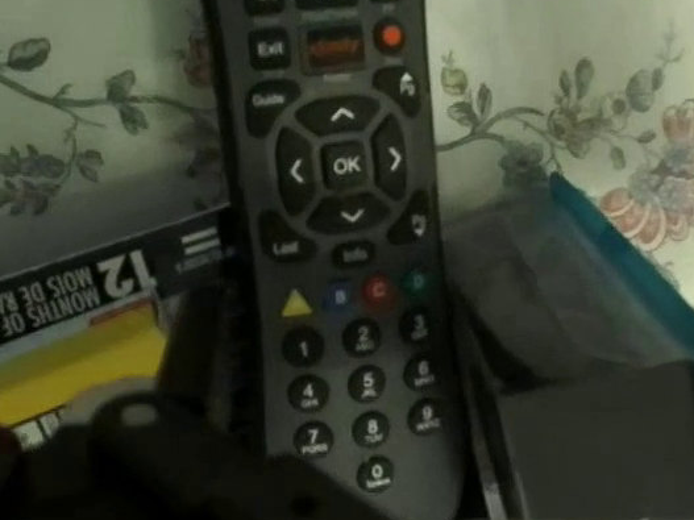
Q1. How far away from the viewer does the surface at (374, 17) sit? I need it in m. Digits only.
A1. 0.200

Q2. farther from camera: the surface at (693, 241) than the black remote at pixel (339, 113)?
A2. Yes.

Q3. Is it the case that the surface at (150, 342) is closer to the camera than the surface at (468, 444)?
A3. Yes.

Q4. If you measured from the camera, would the surface at (445, 165) or the dark box at pixel (609, 448) be closer?
A4. dark box at pixel (609, 448)

Q5. What's the distance from my viewpoint to the surface at (92, 166)? I need it in m. Digits only.
A5. 0.225

Q6. Quick one: depth of the long dark shaver pack at pixel (1, 310)? I need it in m. Digits only.
A6. 0.201

Q7. the camera and the surface at (557, 381) less than 0.4 meters apart?
A7. Yes.

